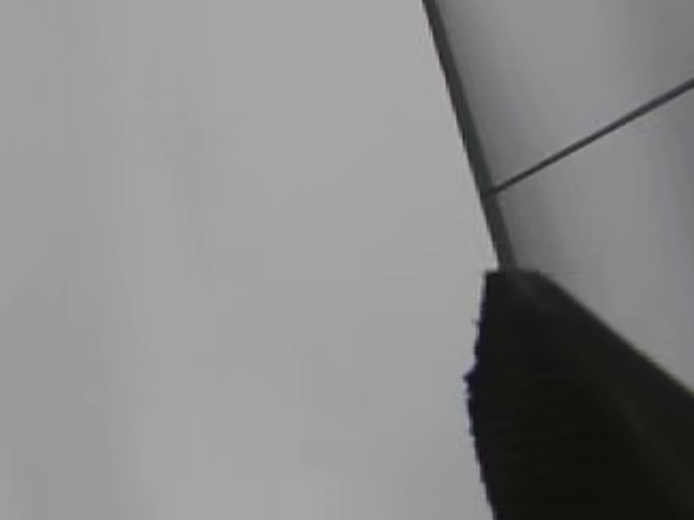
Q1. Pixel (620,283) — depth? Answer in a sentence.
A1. Its depth is about 551mm.

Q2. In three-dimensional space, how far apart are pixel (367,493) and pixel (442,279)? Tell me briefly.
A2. Looks like 106mm.

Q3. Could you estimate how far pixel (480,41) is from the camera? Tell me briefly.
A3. About 583mm from the camera.

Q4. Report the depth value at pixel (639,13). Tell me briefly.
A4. Close to 488mm.

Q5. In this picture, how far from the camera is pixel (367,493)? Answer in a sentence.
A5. It's about 490mm away.

